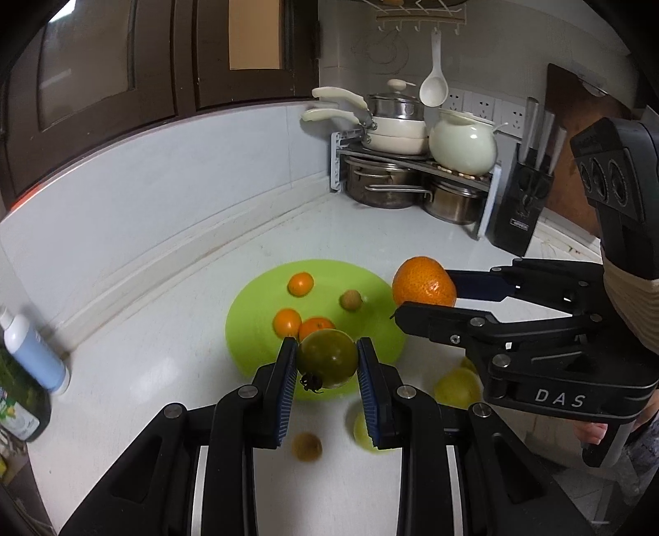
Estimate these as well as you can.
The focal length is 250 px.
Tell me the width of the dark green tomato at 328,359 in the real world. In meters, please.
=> about 0.027m
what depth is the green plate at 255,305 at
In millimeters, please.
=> about 323mm
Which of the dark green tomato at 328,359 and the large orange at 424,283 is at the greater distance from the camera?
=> the large orange
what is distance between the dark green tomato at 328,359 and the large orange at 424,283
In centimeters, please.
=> about 6.6cm
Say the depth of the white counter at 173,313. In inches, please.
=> about 12.9in
